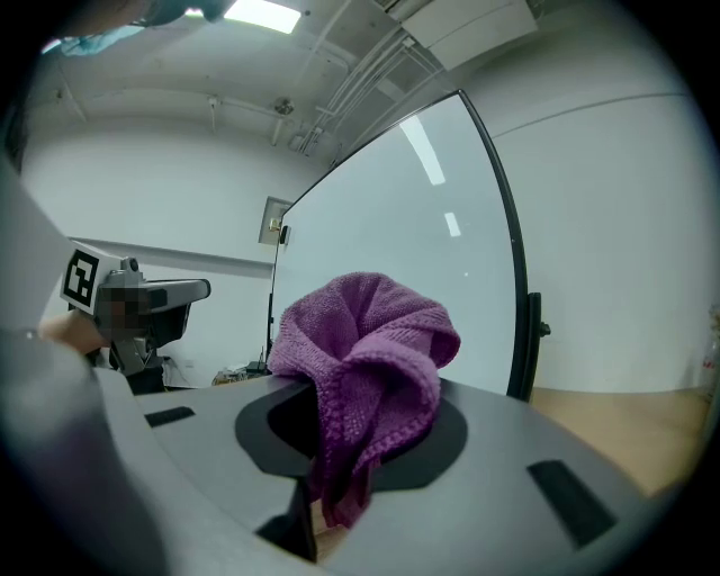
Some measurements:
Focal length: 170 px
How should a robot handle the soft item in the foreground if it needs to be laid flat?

Grip it gently by an edge or corner, lift it so the folds fall open, and lower it slowly onto a flat surface.

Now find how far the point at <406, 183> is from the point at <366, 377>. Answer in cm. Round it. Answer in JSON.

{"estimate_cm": 48}

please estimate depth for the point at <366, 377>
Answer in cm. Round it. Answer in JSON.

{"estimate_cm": 6}

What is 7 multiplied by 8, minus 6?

It equals 50.

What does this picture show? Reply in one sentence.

A fisheye view of a white-walled room shows a bunched-up purple cloth at a grey and black gripper, with a large glossy white board behind it.

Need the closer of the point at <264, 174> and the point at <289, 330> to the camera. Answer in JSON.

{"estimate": "point at <289, 330>"}

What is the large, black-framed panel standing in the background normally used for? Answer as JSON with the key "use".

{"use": "writing and drawing with dry-erase markers"}

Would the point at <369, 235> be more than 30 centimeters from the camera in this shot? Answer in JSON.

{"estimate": true}

